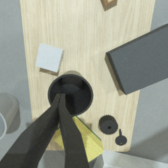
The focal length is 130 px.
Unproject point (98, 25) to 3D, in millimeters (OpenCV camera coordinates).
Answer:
(25, -105, 233)

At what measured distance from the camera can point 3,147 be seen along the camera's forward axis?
30.5cm

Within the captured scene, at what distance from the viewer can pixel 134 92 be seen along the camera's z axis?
0.276 meters

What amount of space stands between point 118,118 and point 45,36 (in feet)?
0.762

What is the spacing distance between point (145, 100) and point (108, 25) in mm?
174

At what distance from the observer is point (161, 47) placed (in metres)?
0.220

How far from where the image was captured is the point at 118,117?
11.49 inches

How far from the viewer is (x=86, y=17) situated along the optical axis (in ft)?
0.746

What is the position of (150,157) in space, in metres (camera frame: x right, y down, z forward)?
(0.167, 0.187, 0.335)

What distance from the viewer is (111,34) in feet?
0.783

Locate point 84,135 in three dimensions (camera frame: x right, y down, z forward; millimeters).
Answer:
(0, 104, 258)

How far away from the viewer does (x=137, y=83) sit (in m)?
0.237

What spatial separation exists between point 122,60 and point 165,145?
254mm

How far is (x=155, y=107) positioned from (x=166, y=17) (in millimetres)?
178

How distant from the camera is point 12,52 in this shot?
0.784 ft

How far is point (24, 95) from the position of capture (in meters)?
0.267
